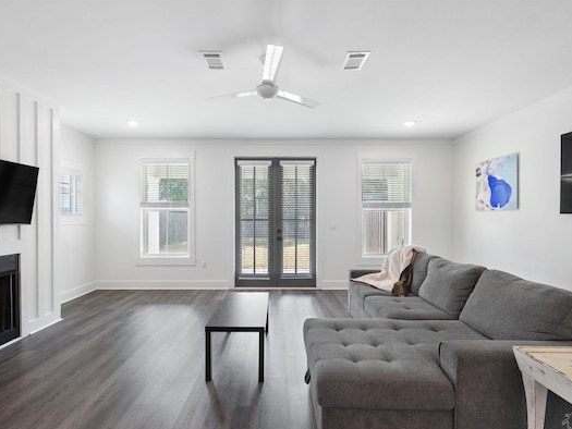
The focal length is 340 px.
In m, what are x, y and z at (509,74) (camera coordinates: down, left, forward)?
(-1.34, -2.14, 3.38)

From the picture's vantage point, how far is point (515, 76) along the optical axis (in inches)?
135

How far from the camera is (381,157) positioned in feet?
20.2

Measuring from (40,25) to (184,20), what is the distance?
106 centimetres

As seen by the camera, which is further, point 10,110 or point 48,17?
point 10,110

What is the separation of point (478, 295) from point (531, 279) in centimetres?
241

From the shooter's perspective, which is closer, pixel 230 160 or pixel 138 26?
pixel 138 26

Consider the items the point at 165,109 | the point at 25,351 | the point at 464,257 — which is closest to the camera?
the point at 25,351

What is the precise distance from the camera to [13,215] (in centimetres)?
334

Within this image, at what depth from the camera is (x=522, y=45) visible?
2.81 meters

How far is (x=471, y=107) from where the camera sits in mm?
4406

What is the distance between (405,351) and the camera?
2078 millimetres

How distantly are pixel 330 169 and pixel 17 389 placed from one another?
16.5 feet

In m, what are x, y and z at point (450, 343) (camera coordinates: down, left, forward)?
(0.68, -0.86, 1.82)

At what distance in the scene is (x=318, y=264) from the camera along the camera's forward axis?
19.9 ft

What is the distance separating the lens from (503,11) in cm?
235

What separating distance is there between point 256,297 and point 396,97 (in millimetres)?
2778

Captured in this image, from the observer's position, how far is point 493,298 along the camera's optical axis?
2.41 meters

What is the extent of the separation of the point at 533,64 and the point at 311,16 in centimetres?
220

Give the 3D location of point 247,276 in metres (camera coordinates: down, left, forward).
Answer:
(1.10, 0.69, 6.13)

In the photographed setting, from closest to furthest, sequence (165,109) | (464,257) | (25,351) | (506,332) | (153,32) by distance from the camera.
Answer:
(506,332) < (153,32) < (25,351) < (165,109) < (464,257)

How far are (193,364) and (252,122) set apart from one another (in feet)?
11.0
